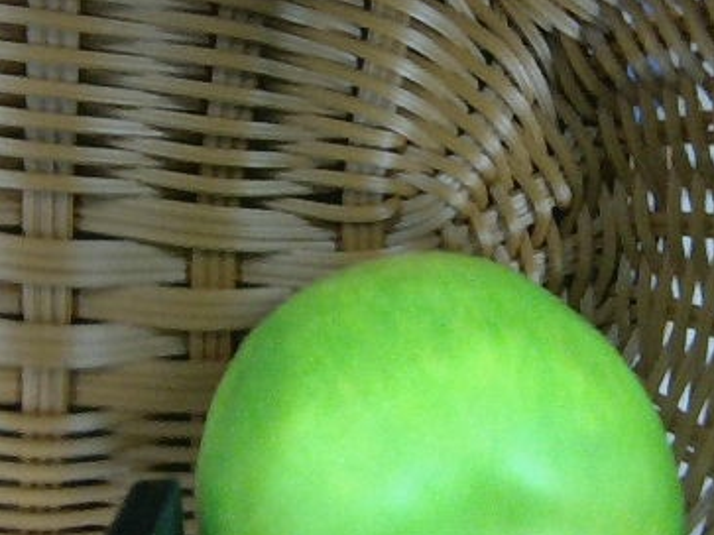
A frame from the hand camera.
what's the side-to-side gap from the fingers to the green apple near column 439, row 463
left 3mm
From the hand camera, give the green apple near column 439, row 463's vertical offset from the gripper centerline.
up 20mm
